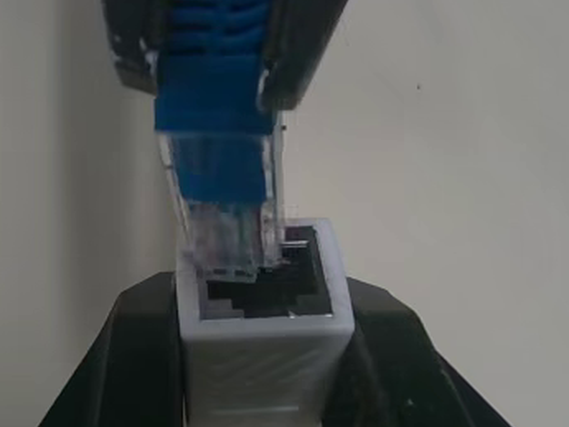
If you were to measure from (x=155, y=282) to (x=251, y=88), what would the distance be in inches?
1.31

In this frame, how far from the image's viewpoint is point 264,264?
7.8 centimetres

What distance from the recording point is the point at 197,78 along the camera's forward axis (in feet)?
0.197

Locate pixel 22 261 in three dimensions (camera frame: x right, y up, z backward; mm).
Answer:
(-47, -9, -111)

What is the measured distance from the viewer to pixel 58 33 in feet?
0.449

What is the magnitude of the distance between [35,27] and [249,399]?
9.8cm

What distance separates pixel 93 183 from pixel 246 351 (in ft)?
0.196

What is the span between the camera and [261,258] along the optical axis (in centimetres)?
7.6

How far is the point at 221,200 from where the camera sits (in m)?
0.066

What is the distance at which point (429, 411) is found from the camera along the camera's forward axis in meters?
0.066

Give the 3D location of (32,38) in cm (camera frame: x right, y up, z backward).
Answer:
(-5.4, 3.8, -13.6)

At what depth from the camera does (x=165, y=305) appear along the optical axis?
76mm

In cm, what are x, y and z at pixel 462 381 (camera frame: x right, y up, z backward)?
(1.8, -1.8, -7.0)

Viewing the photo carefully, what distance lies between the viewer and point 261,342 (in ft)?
0.243

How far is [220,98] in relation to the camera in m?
0.061

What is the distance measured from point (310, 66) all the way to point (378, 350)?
32 mm

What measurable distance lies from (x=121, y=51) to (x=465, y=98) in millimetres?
95

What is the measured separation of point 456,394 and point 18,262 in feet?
0.255
